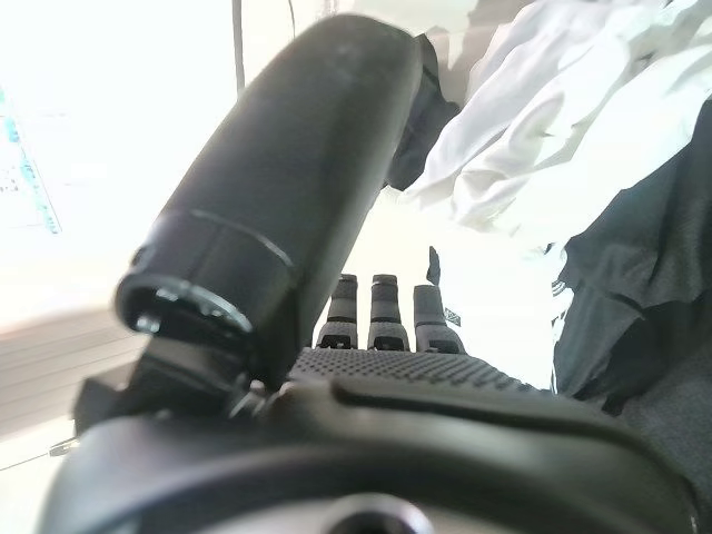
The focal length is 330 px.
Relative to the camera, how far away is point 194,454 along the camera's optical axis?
0.138ft

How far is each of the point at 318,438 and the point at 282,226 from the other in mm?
30

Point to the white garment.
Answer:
(534, 124)

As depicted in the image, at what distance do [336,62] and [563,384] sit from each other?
0.324 metres

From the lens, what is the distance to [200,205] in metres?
0.047

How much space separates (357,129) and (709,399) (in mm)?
262

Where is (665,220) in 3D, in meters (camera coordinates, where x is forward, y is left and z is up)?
(0.224, -0.226, 0.028)

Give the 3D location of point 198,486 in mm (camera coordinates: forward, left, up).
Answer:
(40, 15, -26)

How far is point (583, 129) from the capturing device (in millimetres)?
230

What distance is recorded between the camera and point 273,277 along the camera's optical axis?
47mm

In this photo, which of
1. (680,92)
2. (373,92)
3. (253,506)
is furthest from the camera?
(680,92)

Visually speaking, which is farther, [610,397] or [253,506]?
[610,397]

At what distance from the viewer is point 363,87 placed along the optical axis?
6.4cm

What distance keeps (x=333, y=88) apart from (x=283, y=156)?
18mm

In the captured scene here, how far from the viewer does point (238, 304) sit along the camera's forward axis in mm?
44

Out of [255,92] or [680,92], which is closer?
[255,92]

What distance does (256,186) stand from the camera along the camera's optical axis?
5.0cm

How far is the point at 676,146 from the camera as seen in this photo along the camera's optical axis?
21.2 cm
